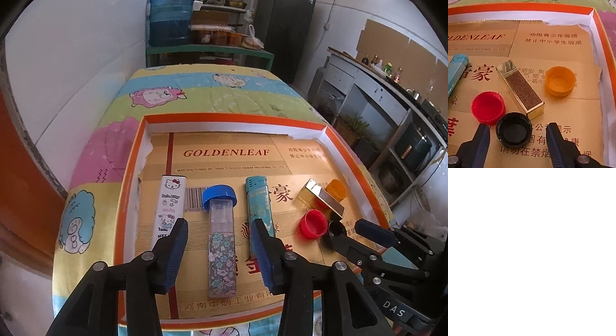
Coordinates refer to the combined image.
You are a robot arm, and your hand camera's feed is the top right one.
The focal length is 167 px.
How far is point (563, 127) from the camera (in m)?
0.142
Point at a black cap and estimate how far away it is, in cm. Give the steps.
Position in the image: (513, 129)
Edges: (495, 130), (532, 130)
Size in the image = 532 - 495 = 37 px
Physical size ~ 3.0 cm
Distance = focal length * physical size / size in the image = 167 * 3.0 / 37 = 13.5 cm
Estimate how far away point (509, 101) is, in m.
0.161
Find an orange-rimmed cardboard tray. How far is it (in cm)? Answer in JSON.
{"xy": [609, 57], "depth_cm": 15.1}
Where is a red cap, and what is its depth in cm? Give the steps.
Position in the image: (488, 106)
Edges: (476, 119), (500, 95)
Size in the image = sqrt((500 - 476)**2 + (119 - 95)**2) = 34 px
Physical size ~ 3.1 cm
Distance = focal length * physical size / size in the image = 167 * 3.1 / 34 = 15.2 cm
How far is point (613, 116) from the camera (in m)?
0.129
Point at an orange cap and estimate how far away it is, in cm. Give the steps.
Position in the image: (560, 81)
Edges: (544, 80), (575, 84)
Size in the image = sqrt((575 - 544)**2 + (84 - 80)**2) = 31 px
Physical size ~ 3.1 cm
Distance = focal length * physical size / size in the image = 167 * 3.1 / 31 = 16.7 cm
